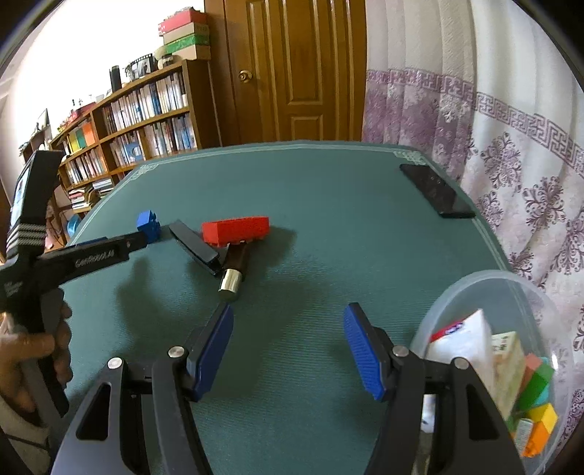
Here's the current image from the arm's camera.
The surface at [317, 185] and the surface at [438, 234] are 19.2 cm apart.
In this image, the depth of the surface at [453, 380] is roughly 5.3 cm.
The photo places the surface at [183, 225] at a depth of 24.2 cm.
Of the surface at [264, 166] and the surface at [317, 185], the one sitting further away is the surface at [264, 166].
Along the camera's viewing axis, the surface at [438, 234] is 24.0 cm out.
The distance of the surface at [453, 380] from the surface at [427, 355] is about 8.3 cm.
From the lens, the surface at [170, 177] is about 41.8 cm away.
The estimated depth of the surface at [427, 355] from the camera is 12.1 cm.
